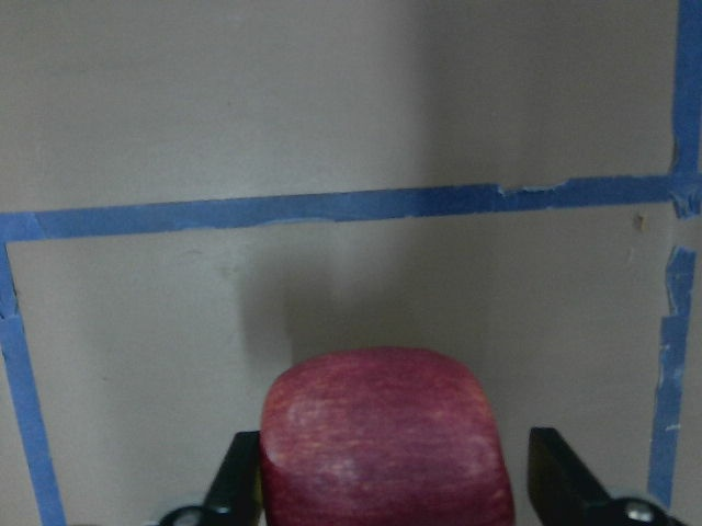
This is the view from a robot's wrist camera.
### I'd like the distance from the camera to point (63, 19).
6.3 in

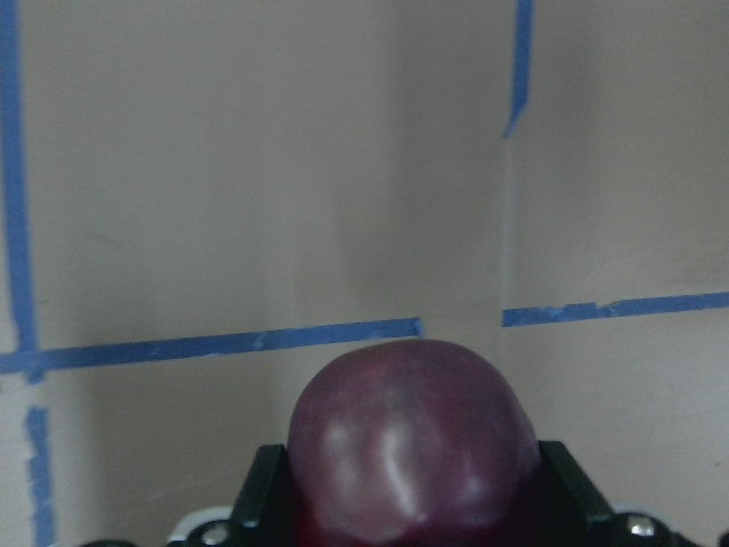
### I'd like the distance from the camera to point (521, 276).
11.7 in

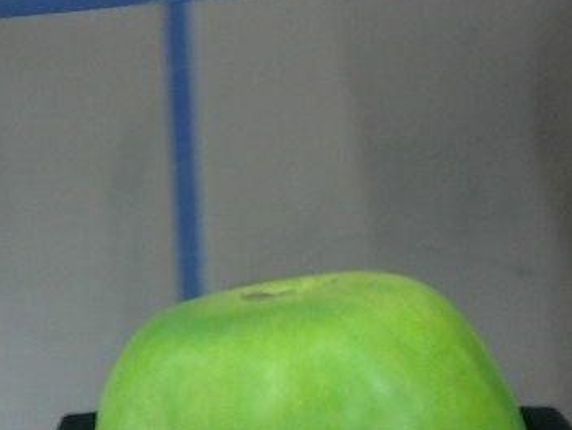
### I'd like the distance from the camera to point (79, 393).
11.7 in

